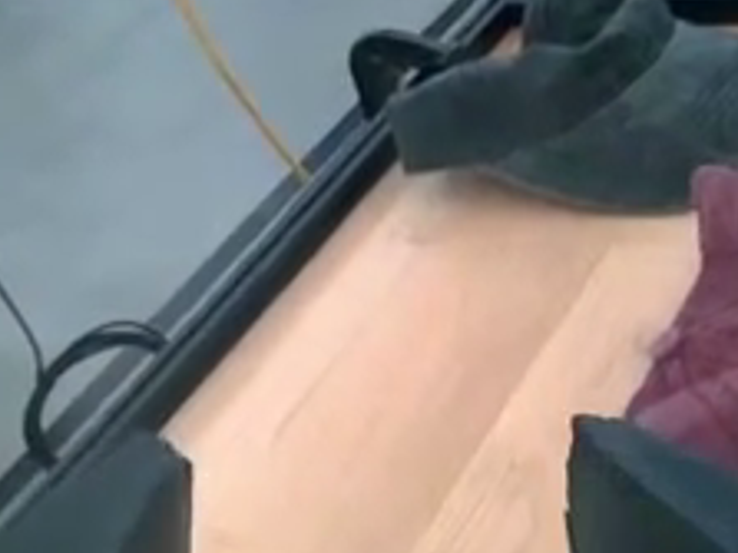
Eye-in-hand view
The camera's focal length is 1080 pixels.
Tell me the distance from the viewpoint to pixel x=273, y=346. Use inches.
21.5 in.
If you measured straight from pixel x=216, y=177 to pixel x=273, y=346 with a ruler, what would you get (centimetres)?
204.7 cm.
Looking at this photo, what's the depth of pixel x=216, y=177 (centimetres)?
255.1 cm.
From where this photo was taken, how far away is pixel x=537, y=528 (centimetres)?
41.5 cm.
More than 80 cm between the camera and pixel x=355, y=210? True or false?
False.
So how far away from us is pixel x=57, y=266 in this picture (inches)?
96.7 in.
